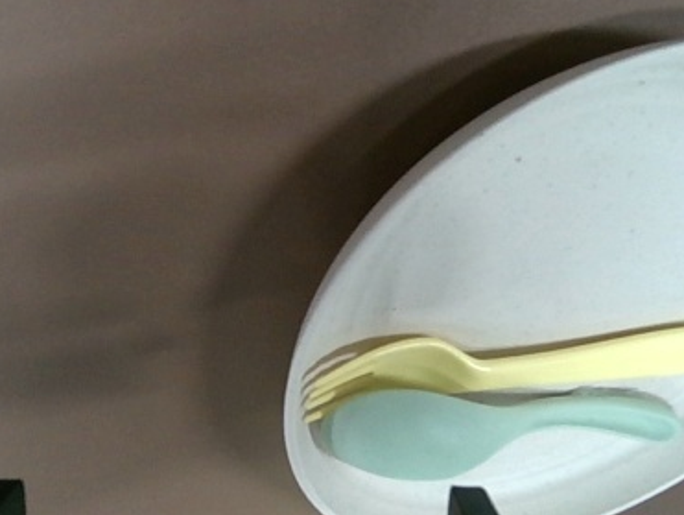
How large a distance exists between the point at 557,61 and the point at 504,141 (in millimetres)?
24

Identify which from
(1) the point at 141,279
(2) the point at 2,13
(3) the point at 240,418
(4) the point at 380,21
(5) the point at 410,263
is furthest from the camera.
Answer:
(3) the point at 240,418

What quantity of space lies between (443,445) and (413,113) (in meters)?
0.11

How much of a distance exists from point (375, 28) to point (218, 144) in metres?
0.05

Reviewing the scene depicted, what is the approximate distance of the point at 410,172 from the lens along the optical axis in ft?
0.58

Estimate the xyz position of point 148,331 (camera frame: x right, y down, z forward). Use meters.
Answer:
(-0.055, 0.021, 0.200)

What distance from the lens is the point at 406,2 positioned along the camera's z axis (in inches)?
6.46

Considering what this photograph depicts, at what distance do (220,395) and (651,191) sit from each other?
145 millimetres

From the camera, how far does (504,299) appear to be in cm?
23.0

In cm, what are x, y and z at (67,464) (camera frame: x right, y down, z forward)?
(-8.7, 6.6, 22.0)

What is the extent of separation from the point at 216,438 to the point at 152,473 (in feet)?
0.08

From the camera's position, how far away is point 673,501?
35.4 cm

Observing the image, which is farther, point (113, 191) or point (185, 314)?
point (185, 314)

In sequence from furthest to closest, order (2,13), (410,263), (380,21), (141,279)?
(410,263)
(141,279)
(380,21)
(2,13)

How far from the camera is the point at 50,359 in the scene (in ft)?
0.64

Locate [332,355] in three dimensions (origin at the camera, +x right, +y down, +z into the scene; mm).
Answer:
(-3, 30, 220)

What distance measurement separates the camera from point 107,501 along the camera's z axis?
0.778 ft

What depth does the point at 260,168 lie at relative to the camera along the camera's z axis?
0.587 feet

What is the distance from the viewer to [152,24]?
0.15 metres

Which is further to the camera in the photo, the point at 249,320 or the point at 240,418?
the point at 240,418

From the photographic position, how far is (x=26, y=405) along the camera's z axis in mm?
201

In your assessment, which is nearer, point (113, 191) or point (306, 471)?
point (113, 191)

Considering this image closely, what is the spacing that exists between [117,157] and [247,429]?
111 mm
